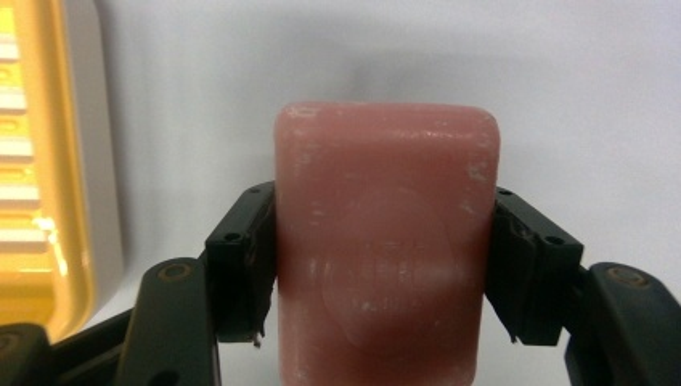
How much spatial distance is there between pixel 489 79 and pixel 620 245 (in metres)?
0.102

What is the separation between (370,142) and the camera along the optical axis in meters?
0.065

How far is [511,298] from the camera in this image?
72 mm

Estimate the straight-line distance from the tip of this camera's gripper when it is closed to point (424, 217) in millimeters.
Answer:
44

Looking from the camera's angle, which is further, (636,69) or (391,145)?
(636,69)

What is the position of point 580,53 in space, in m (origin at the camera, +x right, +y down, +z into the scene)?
(0.098, -0.057, 0.142)

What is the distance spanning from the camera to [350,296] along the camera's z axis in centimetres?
7.1

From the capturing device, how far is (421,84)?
14.0 centimetres

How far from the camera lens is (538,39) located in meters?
0.139

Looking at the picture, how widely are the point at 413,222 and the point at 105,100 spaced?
116mm

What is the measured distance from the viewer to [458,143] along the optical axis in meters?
0.067

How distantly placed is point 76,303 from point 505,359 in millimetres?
183

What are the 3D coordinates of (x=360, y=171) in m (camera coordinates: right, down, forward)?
(0.004, -0.004, 0.066)

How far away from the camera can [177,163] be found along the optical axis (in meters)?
0.140

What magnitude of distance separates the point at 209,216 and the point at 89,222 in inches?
1.67

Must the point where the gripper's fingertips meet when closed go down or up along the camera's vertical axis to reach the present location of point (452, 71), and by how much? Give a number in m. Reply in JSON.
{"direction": "up", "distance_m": 0.055}

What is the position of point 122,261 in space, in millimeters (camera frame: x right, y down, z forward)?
(-92, 29, 147)

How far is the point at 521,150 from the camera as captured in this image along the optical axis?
149 millimetres

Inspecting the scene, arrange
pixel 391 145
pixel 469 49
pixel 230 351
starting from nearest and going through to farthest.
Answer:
1. pixel 391 145
2. pixel 469 49
3. pixel 230 351

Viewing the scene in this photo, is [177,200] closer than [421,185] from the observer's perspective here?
No

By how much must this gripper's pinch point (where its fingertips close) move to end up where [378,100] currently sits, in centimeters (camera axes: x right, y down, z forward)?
(0.7, -4.3, 2.7)

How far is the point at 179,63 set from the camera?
13.2 centimetres

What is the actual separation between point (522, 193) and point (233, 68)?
0.132 meters

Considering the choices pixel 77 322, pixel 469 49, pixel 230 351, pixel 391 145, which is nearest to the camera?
pixel 391 145

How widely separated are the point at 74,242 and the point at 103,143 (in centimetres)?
3.5

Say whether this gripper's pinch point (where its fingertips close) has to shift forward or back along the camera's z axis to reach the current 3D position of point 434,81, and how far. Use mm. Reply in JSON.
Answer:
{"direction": "forward", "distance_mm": 28}
